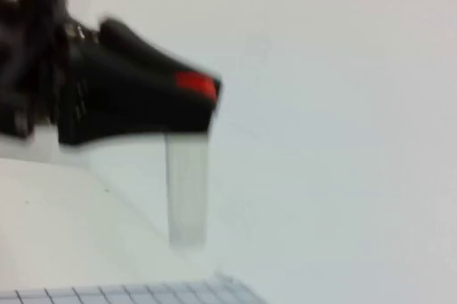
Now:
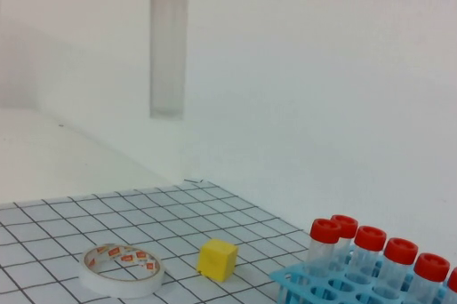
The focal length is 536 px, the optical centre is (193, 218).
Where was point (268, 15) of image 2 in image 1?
[321, 140]
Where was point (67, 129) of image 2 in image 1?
[111, 197]
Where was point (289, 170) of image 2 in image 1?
[320, 293]
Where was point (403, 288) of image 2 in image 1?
out of view
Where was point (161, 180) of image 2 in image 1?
[192, 270]
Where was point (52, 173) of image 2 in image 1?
[89, 250]
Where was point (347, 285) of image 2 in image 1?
out of view
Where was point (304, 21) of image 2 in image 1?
[356, 155]
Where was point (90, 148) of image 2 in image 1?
[129, 223]
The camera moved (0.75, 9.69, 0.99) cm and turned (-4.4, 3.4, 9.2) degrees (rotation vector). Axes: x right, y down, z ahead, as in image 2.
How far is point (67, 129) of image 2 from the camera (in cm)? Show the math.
Match in image 1: (111, 197)
Lens distortion: small
With the camera's turn undone = (111, 197) rotated by (4.4, -3.4, -9.2) degrees = (72, 171)
Disparity in y = 171 - 129 = 42 px
Pixels from centre = 171 - 218 = -47 px
Depth = (focal length * move down - pixels from centre * move ahead) / disparity = (536 * 9.69 - (-47) * 0.99) / 42 = (5193.84 - (-46.53)) / 42 = 5240.37 / 42 = 124.8 cm
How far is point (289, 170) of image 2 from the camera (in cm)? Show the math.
Match in image 1: (320, 293)
Lens distortion: small
With the camera's turn undone = (320, 293) rotated by (4.4, -3.4, -9.2) degrees = (293, 233)
Disparity in y = 233 - 170 = 63 px
Pixels from centre = 233 - 218 = 15 px
Depth = (focal length * move down - pixels from centre * move ahead) / disparity = (536 * 9.69 - 15 * 0.99) / 63 = (5193.84 - 14.85) / 63 = 5178.99 / 63 = 82.2 cm
